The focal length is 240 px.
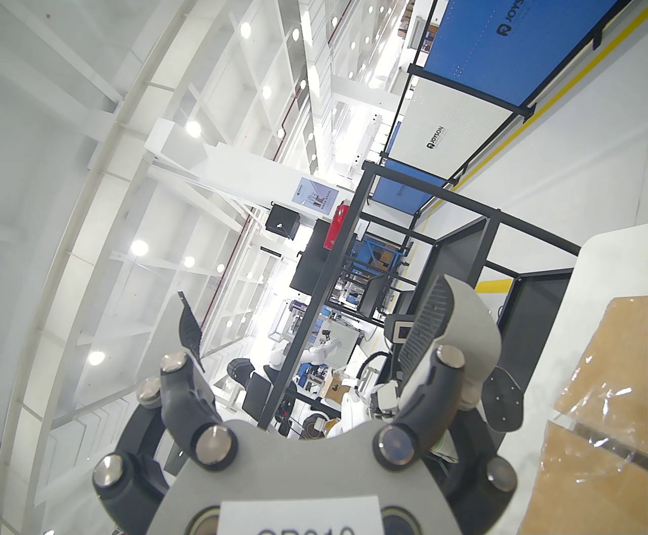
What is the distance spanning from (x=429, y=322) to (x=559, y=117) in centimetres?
258.3

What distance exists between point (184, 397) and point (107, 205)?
3.20 meters

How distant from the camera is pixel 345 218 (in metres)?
0.63

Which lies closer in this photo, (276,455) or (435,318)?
(276,455)

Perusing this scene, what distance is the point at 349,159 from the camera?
5.17 m

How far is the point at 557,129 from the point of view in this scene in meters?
1.62

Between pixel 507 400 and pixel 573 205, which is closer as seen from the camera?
pixel 507 400

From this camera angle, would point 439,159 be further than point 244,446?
Yes

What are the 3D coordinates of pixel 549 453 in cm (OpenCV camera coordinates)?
(19.7, 15.7, 19.1)

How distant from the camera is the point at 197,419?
63 millimetres

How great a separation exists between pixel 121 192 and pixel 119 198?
61 millimetres

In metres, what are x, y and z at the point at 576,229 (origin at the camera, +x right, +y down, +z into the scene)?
(1.343, -0.197, 1.188)

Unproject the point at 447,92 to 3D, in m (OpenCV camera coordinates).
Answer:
(1.195, -1.611, 2.160)

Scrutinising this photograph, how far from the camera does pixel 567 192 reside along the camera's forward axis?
1.33m

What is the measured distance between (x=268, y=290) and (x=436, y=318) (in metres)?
5.44

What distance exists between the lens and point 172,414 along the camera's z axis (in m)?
0.06

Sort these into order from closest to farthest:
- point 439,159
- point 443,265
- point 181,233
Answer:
point 443,265 → point 439,159 → point 181,233

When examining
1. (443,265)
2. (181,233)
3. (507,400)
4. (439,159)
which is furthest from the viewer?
(181,233)

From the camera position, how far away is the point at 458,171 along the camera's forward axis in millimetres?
3019

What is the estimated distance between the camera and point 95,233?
240.2cm

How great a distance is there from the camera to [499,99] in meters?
2.02

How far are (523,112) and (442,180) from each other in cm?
131.1

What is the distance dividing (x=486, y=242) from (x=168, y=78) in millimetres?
3265
